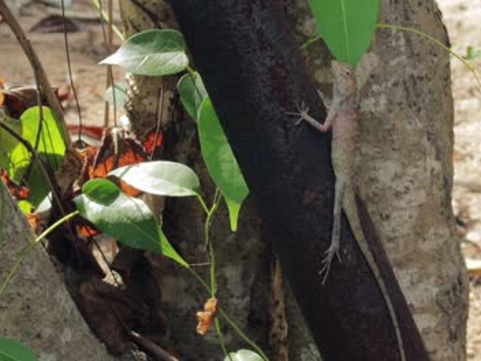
From end to end, how long is the green leaf at (222, 160)? [centimetres] Tell me briefly.
The length of the green leaf at (222, 160) is about 6.2 cm.
